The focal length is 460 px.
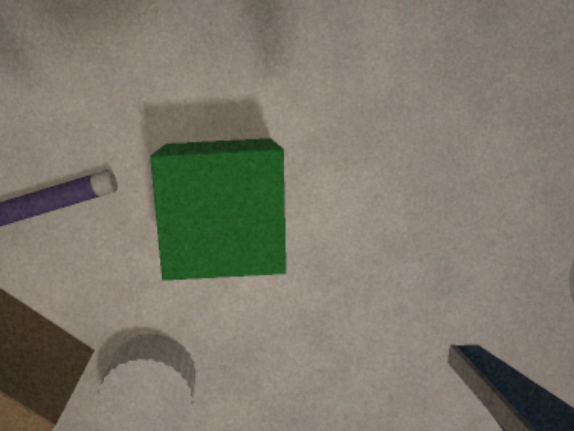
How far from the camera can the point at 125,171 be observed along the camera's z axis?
0.254 m

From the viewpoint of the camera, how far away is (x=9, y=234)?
25.3 centimetres

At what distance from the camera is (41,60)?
0.234 meters

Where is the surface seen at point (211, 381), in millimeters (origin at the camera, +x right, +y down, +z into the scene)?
(-50, 108, 293)

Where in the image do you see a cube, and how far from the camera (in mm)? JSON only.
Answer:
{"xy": [220, 208], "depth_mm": 207}

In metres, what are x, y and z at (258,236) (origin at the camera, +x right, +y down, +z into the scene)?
(-0.014, 0.010, 0.212)

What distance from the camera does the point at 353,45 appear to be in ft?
0.836

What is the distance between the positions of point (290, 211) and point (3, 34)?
18.3cm

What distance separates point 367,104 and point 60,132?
17.2cm

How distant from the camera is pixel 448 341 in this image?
1.009 ft

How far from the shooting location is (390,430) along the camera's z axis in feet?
1.048

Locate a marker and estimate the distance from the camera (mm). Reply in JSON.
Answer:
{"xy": [32, 204], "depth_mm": 238}

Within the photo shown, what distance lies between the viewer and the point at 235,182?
0.671 ft

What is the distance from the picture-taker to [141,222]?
0.262 m
